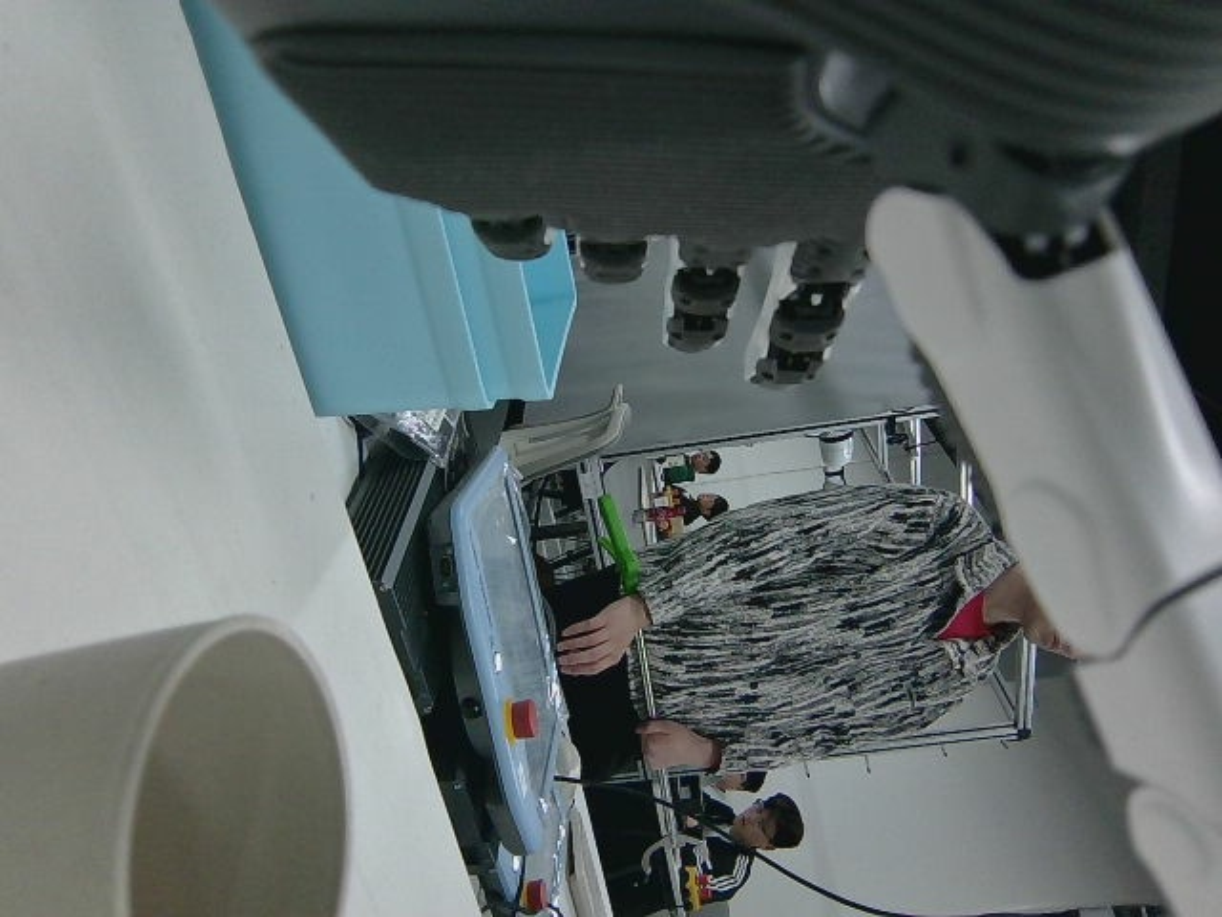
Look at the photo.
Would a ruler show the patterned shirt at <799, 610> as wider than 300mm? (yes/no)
Yes
